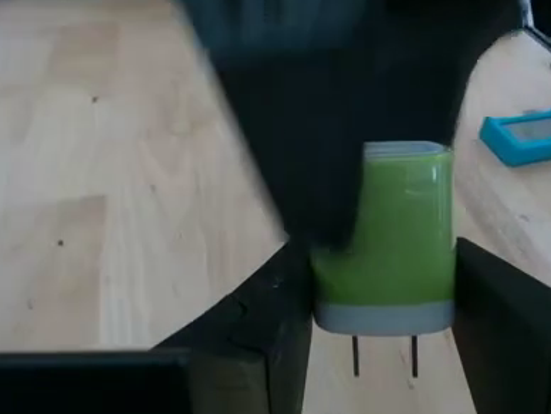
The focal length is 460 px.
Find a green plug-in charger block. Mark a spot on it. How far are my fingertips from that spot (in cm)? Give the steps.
Where the fingertips would meet: pixel (375, 253), depth ≈ 11.0 cm
Green plug-in charger block: pixel (384, 279), depth ≈ 8.4 cm
Forward = object depth - fingertip depth = 8.4 - 11.0 = -2.6 cm
Right of the fingertips ≈ -0.1 cm
Down from the fingertips ≈ 0.0 cm
Straight-line distance = √(forward² + right² + down²) = √((-2.6)² + (-0.1)² + 0.0²) = 2.6 cm
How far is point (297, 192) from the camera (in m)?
0.078
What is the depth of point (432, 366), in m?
0.185
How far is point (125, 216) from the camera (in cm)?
22.9
